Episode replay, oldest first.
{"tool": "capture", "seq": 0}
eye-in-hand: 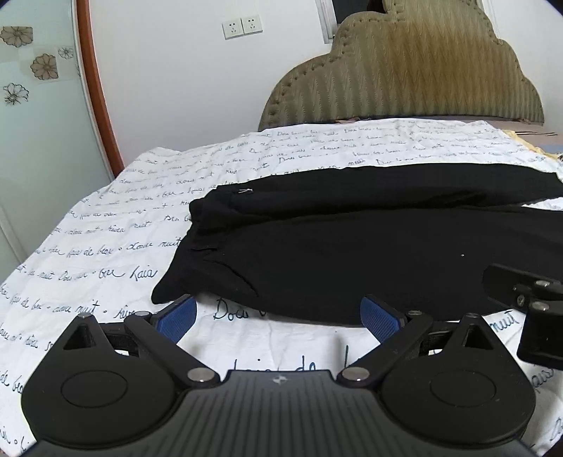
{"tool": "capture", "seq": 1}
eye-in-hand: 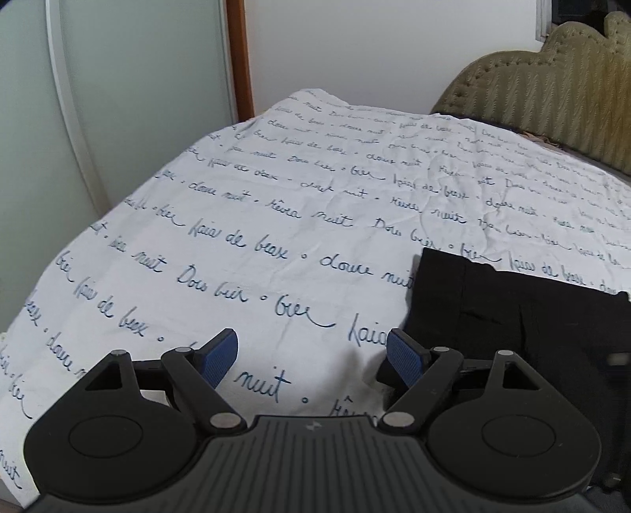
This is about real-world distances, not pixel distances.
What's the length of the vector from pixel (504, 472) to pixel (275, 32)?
122.2 centimeters
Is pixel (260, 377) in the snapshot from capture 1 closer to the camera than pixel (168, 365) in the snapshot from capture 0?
nope
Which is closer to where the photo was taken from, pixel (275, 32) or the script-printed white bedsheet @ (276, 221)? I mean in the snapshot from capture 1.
the script-printed white bedsheet @ (276, 221)
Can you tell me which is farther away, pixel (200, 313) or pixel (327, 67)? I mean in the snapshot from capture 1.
pixel (327, 67)
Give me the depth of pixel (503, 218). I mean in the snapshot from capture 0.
25.4 centimeters
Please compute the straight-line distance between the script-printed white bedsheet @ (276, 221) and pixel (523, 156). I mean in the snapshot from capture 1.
55.8 centimeters
